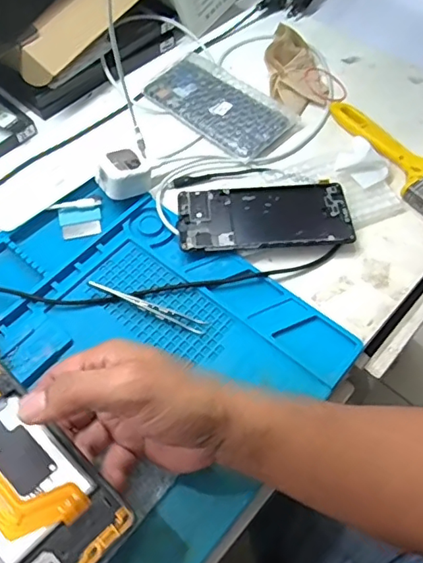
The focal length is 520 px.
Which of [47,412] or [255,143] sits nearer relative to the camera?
[47,412]

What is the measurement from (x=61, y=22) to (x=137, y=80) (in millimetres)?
110

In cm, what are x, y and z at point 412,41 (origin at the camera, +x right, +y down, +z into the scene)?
(28.9, -34.7, 74.2)

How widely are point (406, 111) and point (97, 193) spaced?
13.77 inches

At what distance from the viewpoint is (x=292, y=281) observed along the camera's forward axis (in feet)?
1.523

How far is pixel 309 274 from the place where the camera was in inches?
18.39

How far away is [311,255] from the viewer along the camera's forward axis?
18.65 inches

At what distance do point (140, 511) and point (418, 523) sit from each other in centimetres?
18.2

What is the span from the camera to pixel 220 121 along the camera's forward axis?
0.558m

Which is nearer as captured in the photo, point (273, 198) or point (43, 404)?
point (43, 404)

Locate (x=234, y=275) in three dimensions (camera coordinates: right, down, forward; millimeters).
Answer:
(21, -5, 467)

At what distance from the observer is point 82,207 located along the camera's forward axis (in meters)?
0.505

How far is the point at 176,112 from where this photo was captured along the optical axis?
0.576 m

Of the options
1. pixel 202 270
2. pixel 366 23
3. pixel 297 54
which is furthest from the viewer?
pixel 366 23

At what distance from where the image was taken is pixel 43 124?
1.920ft

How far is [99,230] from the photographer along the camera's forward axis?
0.495 m

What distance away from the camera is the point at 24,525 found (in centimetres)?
29.5

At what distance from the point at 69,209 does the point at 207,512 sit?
300mm

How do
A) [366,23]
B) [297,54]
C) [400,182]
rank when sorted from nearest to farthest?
[400,182] < [297,54] < [366,23]

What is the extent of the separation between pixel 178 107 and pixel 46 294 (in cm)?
26.4

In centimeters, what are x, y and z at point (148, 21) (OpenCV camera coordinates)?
(-7.8, -32.1, 63.1)

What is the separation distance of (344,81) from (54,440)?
1.679 feet

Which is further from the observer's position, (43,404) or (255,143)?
(255,143)
